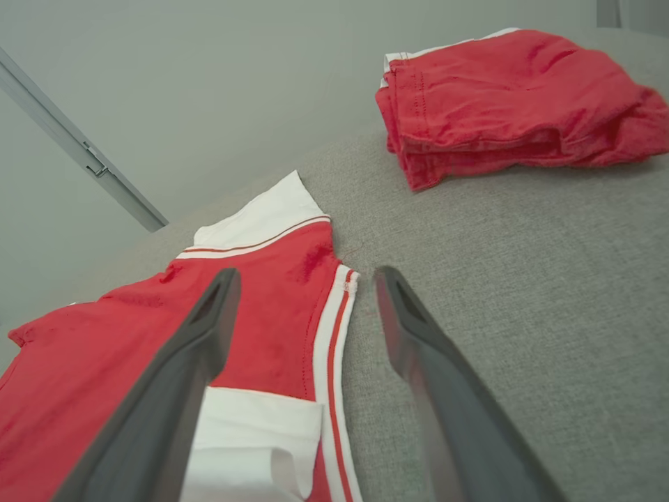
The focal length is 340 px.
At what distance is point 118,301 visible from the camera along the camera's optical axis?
31.7 cm

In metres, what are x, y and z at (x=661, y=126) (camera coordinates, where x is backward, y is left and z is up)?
(-0.184, -0.165, 0.063)

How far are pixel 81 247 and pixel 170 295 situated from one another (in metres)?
0.802

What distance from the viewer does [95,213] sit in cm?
79.5

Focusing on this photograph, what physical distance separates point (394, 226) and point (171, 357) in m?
0.189

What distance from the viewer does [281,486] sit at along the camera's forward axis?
0.132m

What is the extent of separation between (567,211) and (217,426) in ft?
0.707

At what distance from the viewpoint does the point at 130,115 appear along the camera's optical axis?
0.648 m

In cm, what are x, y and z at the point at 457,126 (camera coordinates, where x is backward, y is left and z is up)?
(-22.6, -7.7, 7.9)

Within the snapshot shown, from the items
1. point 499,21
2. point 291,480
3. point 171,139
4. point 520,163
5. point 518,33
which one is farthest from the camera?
point 171,139

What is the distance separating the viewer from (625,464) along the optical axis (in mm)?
120

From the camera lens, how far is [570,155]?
7.81 inches

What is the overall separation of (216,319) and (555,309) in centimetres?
15.1

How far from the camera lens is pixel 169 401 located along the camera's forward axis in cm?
6.5

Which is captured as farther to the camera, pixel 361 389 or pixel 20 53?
pixel 20 53

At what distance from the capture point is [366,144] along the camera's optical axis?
0.347m

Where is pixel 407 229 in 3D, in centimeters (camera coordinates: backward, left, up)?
(-23.4, -4.7, 1.4)

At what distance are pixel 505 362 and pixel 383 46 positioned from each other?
571mm

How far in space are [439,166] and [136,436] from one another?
235 millimetres

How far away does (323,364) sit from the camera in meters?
0.180

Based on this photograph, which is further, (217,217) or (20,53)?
(20,53)

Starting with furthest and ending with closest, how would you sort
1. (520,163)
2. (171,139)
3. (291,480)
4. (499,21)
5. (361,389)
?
1. (171,139)
2. (499,21)
3. (520,163)
4. (361,389)
5. (291,480)

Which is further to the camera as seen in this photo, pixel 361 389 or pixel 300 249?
pixel 300 249
